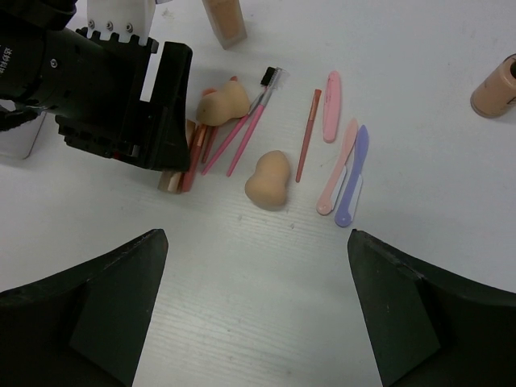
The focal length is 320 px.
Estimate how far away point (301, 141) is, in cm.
32.6
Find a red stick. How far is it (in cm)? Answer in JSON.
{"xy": [306, 133], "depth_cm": 32.6}
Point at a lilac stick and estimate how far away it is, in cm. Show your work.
Location: (354, 172)
Opposite edges: (341, 227), (367, 130)
Size in pixels = sqrt((367 - 341)^2 + (227 - 130)^2) = 100 px
Real size ≈ 10.2 cm
Depth = focal length * real size / size in pixels = 320 * 10.2 / 100 = 32.6 cm
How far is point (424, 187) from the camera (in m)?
0.299
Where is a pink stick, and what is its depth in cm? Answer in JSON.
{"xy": [330, 117], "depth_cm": 32.4}
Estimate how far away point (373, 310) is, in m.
0.114
